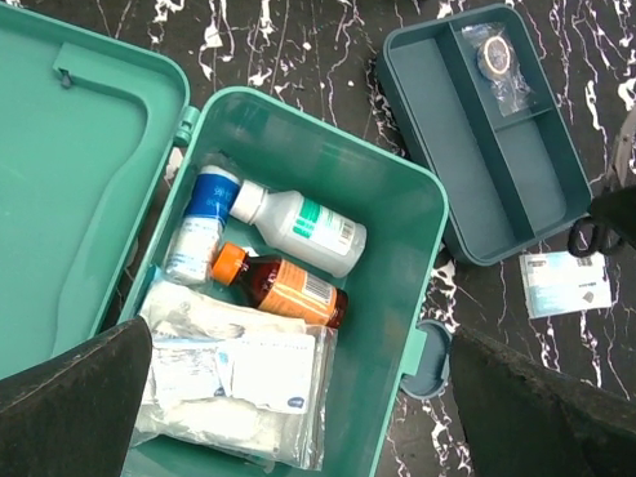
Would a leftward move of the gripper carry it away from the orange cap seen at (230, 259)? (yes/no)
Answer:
No
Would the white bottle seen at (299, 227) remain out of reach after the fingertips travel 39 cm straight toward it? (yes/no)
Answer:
No
